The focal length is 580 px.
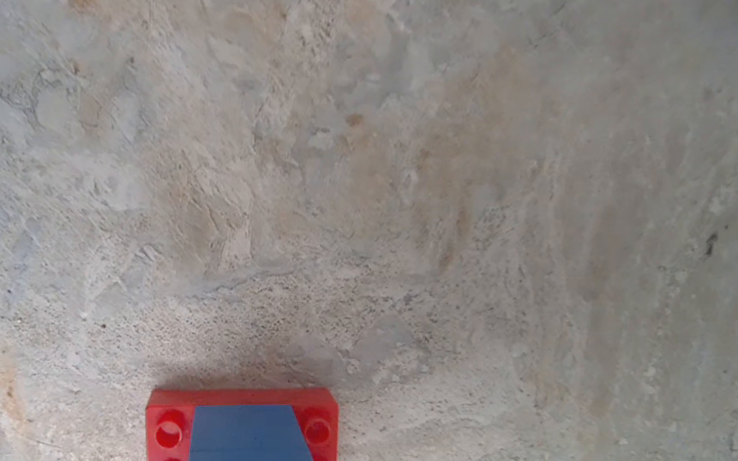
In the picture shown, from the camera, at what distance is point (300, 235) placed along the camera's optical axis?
0.626ft

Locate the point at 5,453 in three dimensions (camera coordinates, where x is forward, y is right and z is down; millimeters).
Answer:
(169, -123, 69)

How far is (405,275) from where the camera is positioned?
20.1 cm

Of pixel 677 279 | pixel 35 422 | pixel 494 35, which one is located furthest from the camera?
pixel 677 279

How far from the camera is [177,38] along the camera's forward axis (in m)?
0.18

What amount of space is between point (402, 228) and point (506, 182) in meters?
0.04

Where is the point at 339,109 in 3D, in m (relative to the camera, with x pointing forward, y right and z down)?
(0.192, -0.011, -0.034)

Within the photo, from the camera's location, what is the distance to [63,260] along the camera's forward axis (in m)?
0.17

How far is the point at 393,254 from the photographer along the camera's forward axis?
0.20m

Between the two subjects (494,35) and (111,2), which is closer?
(111,2)

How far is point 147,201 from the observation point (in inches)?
7.01

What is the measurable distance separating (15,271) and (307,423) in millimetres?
104

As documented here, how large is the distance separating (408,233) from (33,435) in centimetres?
14.2

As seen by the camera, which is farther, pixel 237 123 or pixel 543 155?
pixel 543 155

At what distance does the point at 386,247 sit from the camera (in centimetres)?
19.9

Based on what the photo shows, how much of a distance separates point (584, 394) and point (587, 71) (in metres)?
0.10

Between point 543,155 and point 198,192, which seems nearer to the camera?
point 198,192

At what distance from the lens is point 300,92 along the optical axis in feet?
0.62

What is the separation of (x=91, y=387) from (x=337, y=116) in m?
0.12

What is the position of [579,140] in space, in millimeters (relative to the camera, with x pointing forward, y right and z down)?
(213, 67, -25)

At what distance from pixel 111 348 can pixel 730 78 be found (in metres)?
0.22

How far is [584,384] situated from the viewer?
22.1 cm

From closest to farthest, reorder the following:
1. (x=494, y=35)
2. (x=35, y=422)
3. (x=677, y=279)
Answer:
(x=35, y=422) → (x=494, y=35) → (x=677, y=279)
